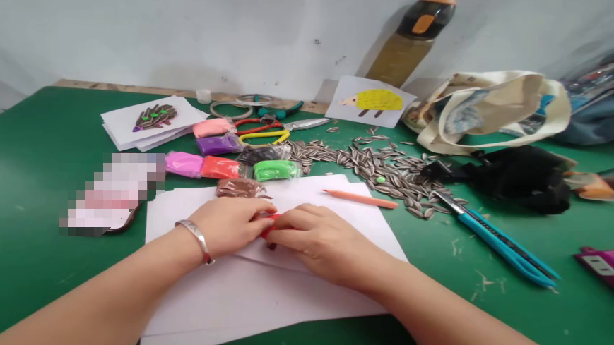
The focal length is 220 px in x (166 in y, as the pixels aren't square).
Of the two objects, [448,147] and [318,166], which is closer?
[318,166]

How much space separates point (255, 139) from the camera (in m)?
0.40

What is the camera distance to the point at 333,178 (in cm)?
37.4

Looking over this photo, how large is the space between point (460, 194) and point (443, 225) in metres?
0.09

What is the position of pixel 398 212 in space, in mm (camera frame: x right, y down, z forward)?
(130, 78, 357)

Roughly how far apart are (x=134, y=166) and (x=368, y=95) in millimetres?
456

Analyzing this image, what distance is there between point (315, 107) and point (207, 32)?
28.6 cm

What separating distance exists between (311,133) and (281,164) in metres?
0.16

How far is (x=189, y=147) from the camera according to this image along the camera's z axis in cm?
34.6

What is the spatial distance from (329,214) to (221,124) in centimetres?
29.0

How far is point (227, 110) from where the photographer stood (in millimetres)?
457

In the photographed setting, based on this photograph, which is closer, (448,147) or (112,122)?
(112,122)

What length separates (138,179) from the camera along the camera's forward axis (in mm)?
274

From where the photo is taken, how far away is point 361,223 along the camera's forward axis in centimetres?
32.4

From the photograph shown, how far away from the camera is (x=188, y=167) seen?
11.52 inches

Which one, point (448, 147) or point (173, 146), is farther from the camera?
point (448, 147)

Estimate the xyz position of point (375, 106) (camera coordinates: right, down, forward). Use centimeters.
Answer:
(13.2, -17.7, 48.5)

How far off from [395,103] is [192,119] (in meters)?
0.40

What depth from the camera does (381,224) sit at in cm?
33.1

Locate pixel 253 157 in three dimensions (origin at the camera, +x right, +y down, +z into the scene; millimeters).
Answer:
(-88, -33, 349)

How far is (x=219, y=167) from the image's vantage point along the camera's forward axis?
30.6cm
